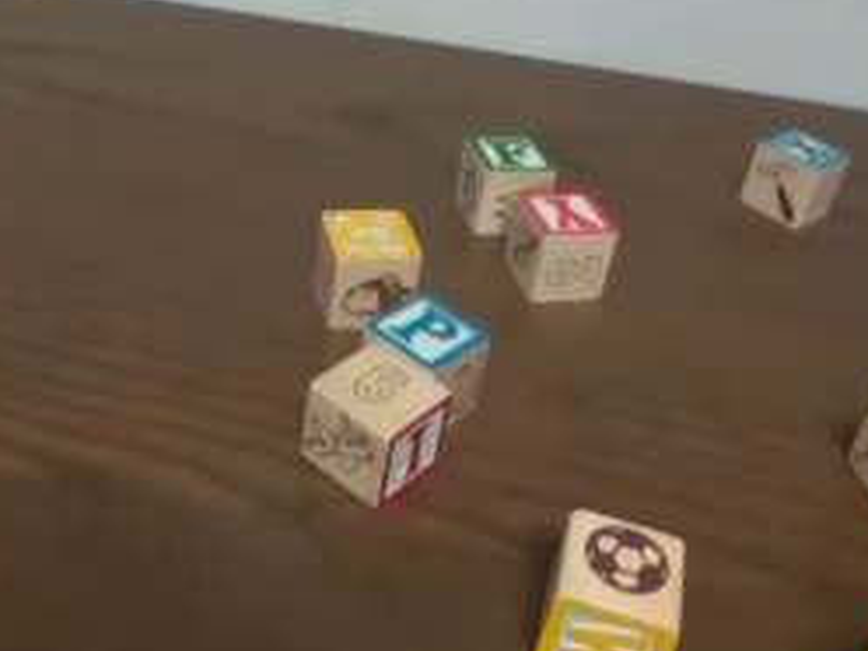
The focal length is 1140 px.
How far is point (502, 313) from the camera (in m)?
0.41
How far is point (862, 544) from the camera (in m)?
0.34
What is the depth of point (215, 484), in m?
0.33
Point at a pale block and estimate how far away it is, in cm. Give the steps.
Position in the image: (617, 568)
Edges: (552, 591), (681, 624)
Size in pixels = √((681 − 552)² + (624 − 591)²) = 133 px
Physical size ≈ 3.1 cm
Distance from the camera = focal length × physical size / size in pixels = 1140 × 3.1 / 133 = 26.6 cm
